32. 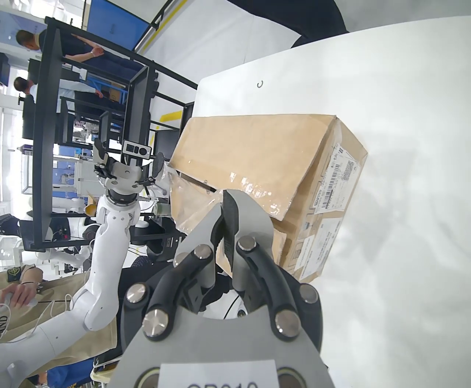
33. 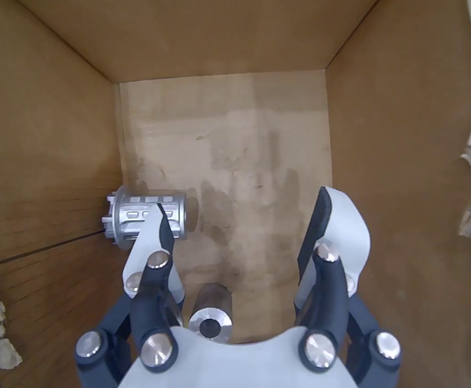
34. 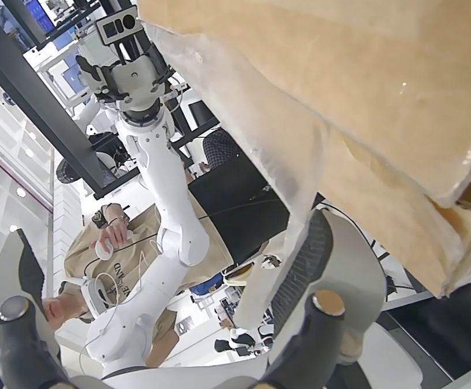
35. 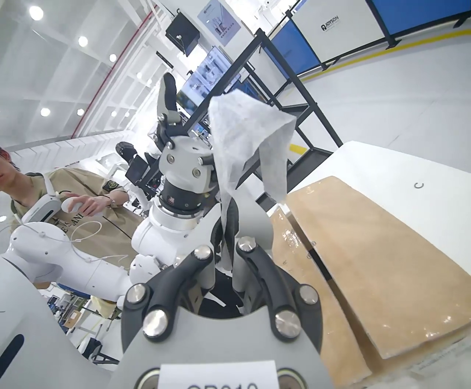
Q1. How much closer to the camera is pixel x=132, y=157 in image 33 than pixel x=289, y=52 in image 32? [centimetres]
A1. 16.5 cm

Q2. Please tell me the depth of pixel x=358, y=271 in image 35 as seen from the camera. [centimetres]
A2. 20.7 cm

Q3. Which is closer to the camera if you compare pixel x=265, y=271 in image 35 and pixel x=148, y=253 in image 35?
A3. Pixel x=265, y=271 in image 35

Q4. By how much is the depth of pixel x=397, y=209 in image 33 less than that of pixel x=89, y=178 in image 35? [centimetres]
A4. 69.1 cm

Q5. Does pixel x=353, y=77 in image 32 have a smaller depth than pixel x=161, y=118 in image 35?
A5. No

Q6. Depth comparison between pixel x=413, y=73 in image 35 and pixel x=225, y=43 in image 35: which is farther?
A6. Pixel x=225, y=43 in image 35

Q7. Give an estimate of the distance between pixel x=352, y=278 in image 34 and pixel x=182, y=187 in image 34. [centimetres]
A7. 48.5 cm

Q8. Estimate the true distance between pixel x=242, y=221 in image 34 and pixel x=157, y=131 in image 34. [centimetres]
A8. 54.7 cm

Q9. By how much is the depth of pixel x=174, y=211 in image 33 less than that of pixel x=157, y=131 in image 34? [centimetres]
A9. 27.8 cm

